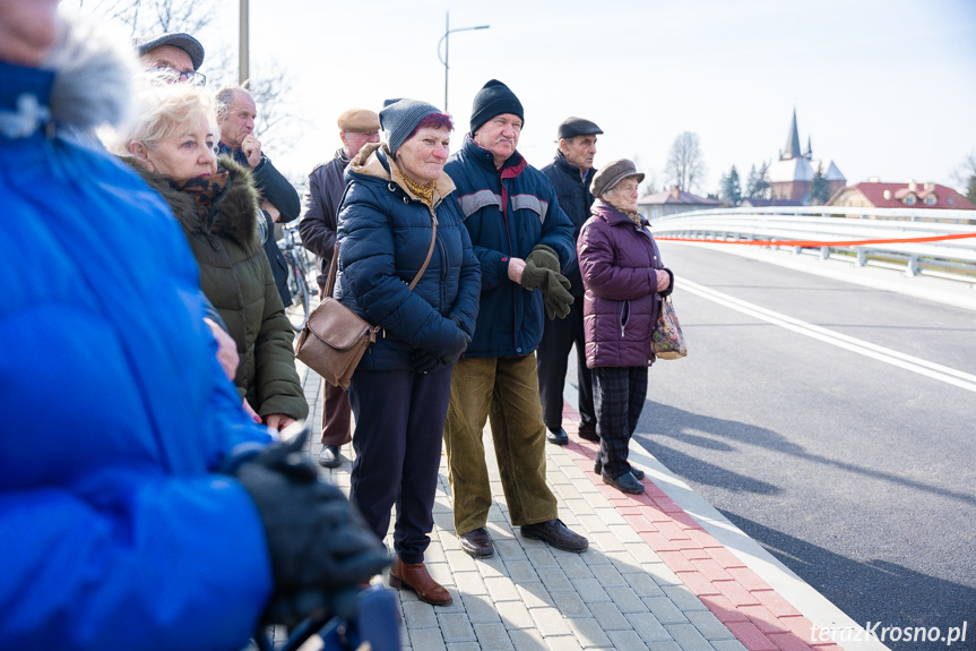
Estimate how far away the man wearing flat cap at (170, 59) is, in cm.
415.2
